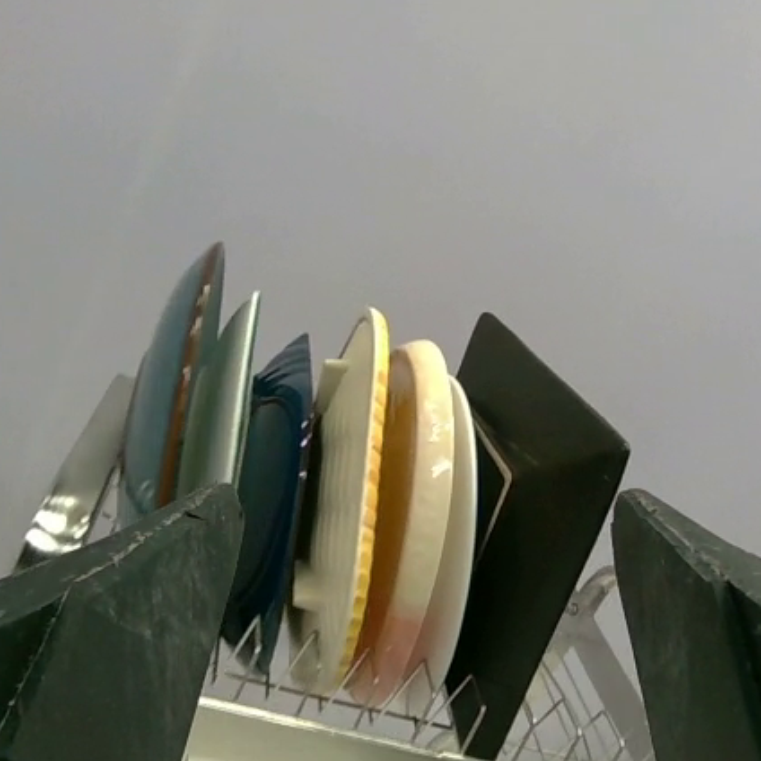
Compute the lateral displacement of the plate @ <331, 573> from the center of the fingertips.
left: 4.8 centimeters
how far do the fingers have to go forward to get to the plate @ <331, 573>
6.7 centimeters
